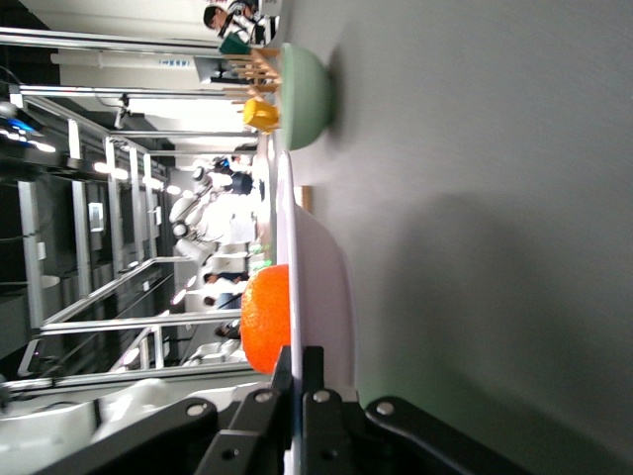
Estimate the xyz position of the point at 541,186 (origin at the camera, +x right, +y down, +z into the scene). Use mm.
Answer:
(82, -19, 141)

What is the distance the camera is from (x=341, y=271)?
7.57 inches

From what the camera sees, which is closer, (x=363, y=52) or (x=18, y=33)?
(x=363, y=52)

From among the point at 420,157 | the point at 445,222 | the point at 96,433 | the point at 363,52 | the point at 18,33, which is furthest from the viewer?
the point at 18,33

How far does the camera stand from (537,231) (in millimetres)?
143

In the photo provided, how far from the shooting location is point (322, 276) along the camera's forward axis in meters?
0.182

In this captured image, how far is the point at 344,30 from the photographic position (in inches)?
16.11

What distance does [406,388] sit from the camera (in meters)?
0.266

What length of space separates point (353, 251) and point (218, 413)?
11.12 inches

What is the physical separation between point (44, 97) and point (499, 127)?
2352 millimetres

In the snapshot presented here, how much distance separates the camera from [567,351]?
13.2 centimetres

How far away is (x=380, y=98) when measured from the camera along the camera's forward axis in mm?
305

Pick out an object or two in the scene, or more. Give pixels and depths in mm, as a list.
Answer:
- plate (322, 267): 185 mm
- orange (266, 318): 198 mm

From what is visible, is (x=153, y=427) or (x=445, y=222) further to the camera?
(x=445, y=222)

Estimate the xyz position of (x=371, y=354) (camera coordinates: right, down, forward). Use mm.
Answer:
(46, 103, 339)

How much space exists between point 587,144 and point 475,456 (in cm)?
10.0

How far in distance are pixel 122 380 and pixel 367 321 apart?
119.1cm

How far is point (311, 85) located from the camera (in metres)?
0.441
